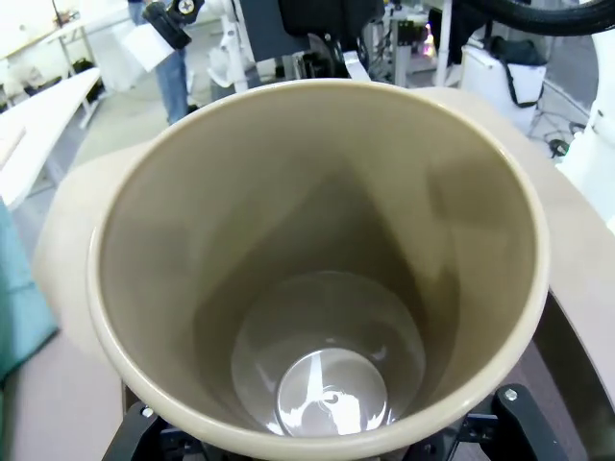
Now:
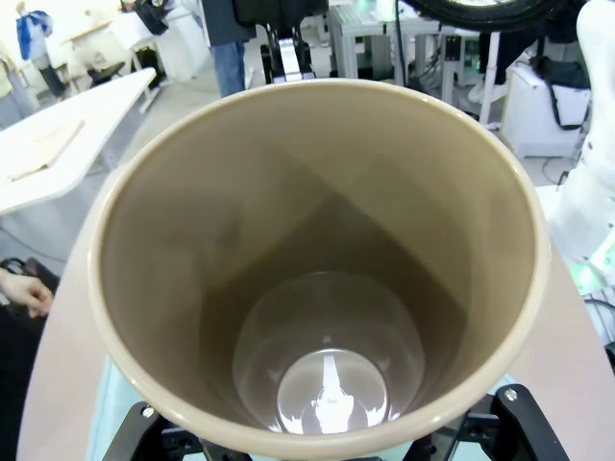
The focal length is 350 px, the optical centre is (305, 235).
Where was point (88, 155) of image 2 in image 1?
[32, 166]
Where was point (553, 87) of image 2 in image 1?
[509, 66]
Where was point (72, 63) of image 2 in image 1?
[8, 82]
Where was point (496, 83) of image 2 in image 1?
[448, 65]
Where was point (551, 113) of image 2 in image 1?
[507, 92]
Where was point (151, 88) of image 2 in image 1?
[90, 101]
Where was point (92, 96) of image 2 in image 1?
[32, 104]
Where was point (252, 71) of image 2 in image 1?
[193, 75]
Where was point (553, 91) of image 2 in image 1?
[508, 70]
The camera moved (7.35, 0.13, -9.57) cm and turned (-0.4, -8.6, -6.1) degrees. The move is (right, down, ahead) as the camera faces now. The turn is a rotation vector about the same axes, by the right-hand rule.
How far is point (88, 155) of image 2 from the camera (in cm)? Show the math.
In image 1: (32, 166)
Lens distortion: too large to triangulate
Depth ≈ 62.2 cm
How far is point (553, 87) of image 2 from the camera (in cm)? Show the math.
In image 1: (509, 66)
Lens distortion: too large to triangulate
Depth ≈ 134.1 cm
